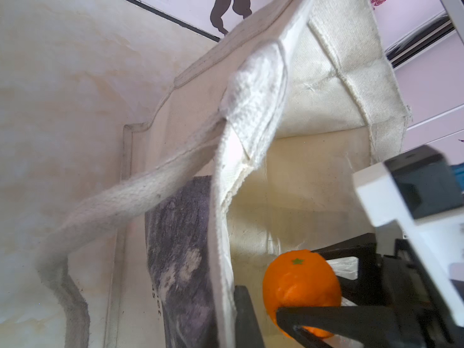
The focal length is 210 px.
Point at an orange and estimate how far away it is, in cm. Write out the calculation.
Location: (299, 279)
Endpoints: (263, 295), (333, 272)
Apparent size = √((333 - 263)² + (295 - 272)²) = 74 px
Physical size ≈ 6.1 cm
Distance = focal length · physical size / apparent size = 210 · 6.1 / 74 = 17.3 cm
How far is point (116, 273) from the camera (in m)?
0.269
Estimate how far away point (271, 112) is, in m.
0.078
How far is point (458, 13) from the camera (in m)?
0.236
